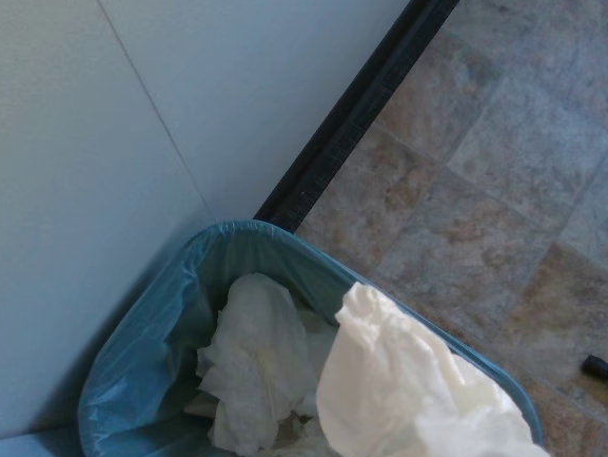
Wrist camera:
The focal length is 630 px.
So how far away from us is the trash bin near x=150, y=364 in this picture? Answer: 23.3in.
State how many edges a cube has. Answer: A cube has 12 edges.
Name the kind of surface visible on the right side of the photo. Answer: A brown and grey tile-patterned floor.
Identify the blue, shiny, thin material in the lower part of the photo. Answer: It is a plastic bag lining a trash bin.
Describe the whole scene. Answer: A bin with a blue plastic liner stands beside a pale wall or panel, with crumpled white paper or tissue inside it. Another crumpled white piece is in the foreground over the bin. A dark strip runs along the base of the pale surface, next to a floor with a brown and grey tile pattern.
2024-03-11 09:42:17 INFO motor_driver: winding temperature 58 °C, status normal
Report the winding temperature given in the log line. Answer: The winding temperature is 58 °C.
